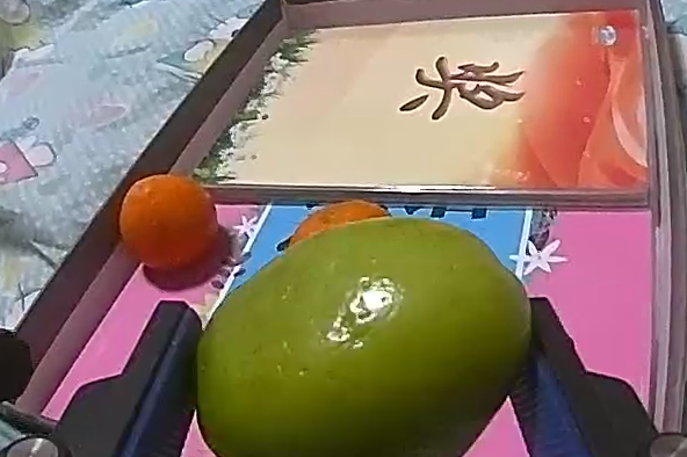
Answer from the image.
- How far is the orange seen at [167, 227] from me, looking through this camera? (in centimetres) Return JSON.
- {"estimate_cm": 27.6}
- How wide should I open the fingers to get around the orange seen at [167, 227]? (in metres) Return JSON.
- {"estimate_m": 0.040}
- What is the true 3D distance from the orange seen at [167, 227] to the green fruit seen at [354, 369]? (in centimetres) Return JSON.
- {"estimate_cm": 20.0}
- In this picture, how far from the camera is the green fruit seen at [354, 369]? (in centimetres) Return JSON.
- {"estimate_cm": 9.1}
